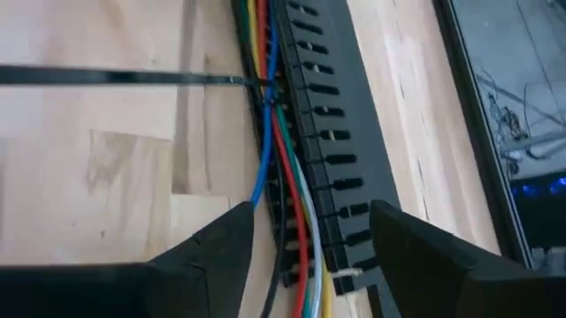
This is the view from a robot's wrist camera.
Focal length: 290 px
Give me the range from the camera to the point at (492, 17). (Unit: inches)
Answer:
108.5 inches
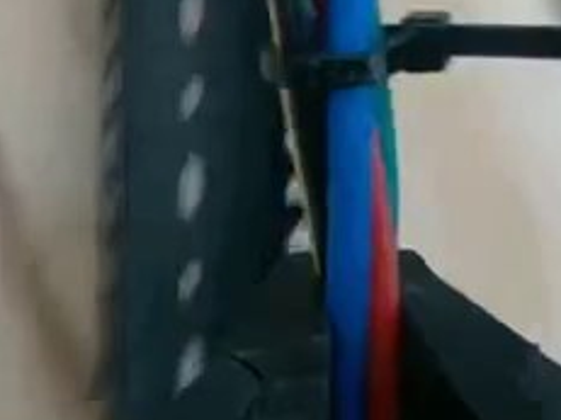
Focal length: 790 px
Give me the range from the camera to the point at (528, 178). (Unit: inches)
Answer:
10.2 inches
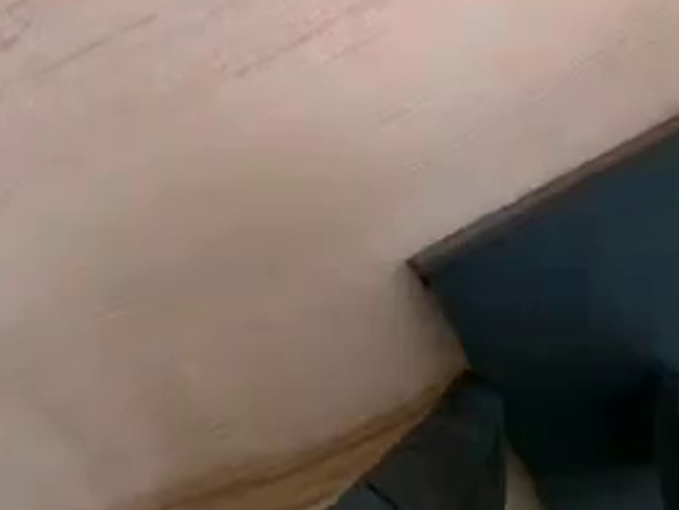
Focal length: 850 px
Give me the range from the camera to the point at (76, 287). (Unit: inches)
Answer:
3.8 inches
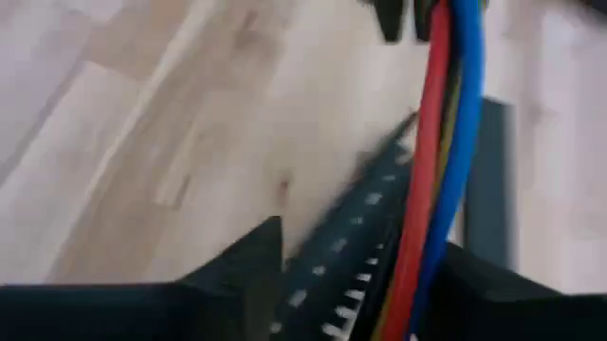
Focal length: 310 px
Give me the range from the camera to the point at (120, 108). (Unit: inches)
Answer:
8.8 inches
